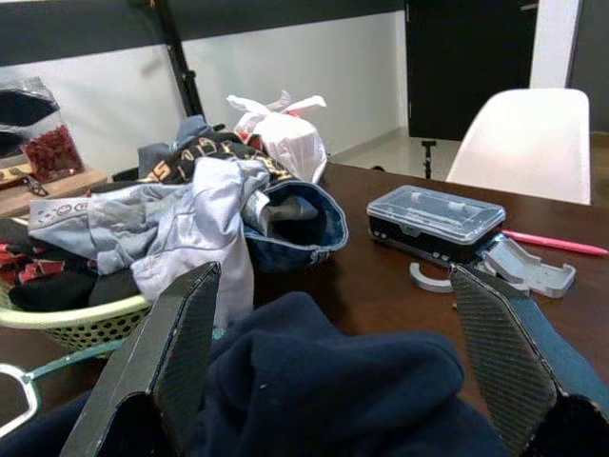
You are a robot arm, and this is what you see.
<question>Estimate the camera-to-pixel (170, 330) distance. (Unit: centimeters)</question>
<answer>7.9</answer>
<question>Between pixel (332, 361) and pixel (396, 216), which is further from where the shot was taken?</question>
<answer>pixel (396, 216)</answer>
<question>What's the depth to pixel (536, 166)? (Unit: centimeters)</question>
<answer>92.4</answer>
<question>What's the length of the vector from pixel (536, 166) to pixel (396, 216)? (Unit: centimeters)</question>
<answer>65.4</answer>
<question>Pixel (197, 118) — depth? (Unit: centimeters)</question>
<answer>54.9</answer>
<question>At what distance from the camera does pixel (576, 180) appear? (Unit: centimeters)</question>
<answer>87.4</answer>
